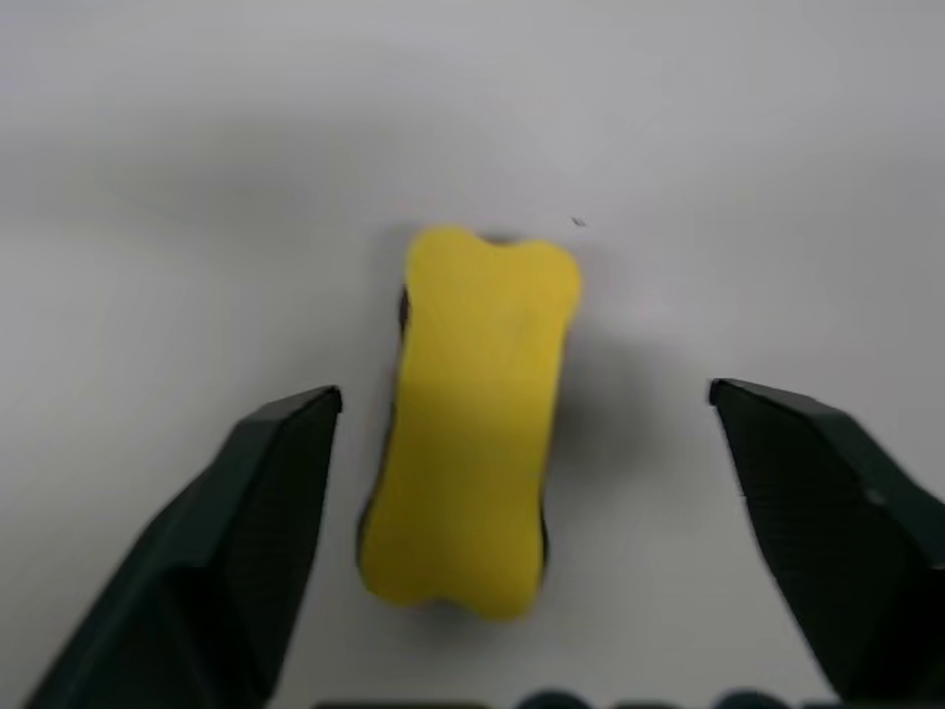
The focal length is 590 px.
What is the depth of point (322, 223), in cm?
13.2
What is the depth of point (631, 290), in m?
0.13
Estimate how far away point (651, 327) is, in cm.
13.0
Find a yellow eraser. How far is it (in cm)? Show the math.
Position in the image: (451, 528)
Edges: (444, 599), (497, 245)
Size in the image = √((497 − 444)² + (599 − 245)²) = 358 px
Actual size ≈ 6.6 cm
Depth = focal length × actual size / size in the image = 590 × 6.6 / 358 = 10.9 cm
